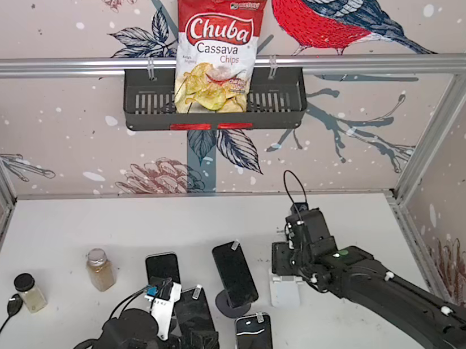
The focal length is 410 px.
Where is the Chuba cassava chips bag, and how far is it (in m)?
(217, 38), 0.844 m
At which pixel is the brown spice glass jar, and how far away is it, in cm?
(103, 277), 98.0 cm
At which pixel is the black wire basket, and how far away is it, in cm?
(277, 99), 95.9 cm
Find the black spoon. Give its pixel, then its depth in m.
(14, 304), 0.988 m
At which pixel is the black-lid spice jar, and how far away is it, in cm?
(33, 299), 94.3 cm
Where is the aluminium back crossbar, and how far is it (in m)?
(396, 65), 0.943 m
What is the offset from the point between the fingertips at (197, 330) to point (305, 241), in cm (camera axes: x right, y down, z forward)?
18.9, -15.7, -1.3
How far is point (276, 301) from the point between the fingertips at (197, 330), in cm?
30.8
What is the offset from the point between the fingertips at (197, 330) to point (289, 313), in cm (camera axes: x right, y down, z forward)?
22.6, 1.9, 24.3
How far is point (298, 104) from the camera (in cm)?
94.5
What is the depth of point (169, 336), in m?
0.639
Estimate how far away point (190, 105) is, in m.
0.894
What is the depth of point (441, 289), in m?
1.076
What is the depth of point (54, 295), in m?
1.023
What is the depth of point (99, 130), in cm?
111.6
